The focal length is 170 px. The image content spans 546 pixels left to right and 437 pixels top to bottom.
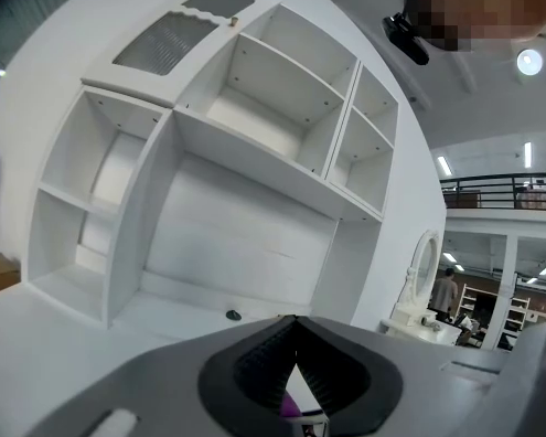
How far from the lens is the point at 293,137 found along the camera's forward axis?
669 millimetres

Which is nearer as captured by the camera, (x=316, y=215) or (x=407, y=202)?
(x=316, y=215)

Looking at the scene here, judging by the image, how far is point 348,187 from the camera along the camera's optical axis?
0.749 meters

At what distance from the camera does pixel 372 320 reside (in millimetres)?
867

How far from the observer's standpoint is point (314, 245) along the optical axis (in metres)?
0.713

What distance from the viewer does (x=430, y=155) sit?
4.109ft

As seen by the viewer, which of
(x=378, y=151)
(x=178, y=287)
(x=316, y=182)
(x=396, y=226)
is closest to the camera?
(x=316, y=182)

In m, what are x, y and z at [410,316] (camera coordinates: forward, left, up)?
(0.833, -0.988, -0.700)

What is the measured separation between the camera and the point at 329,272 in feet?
2.213

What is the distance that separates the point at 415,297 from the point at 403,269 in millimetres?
360

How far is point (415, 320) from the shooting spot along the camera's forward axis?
85.8 centimetres

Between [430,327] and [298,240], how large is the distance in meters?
1.397

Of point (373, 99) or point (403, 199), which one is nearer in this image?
point (373, 99)

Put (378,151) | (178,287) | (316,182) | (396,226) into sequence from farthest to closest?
(396,226) > (378,151) > (178,287) > (316,182)

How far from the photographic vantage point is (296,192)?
58.3cm

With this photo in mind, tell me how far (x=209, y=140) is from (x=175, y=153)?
0.410ft

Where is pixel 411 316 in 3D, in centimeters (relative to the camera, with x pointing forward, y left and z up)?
(83.6, -100.5, -70.5)

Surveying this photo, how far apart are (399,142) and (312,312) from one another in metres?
1.281

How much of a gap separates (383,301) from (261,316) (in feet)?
2.905

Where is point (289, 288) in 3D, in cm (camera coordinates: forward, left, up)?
(66.6, -6.6, -29.9)

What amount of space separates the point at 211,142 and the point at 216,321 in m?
0.522

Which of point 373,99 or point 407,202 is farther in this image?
point 407,202

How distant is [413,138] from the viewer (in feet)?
3.512
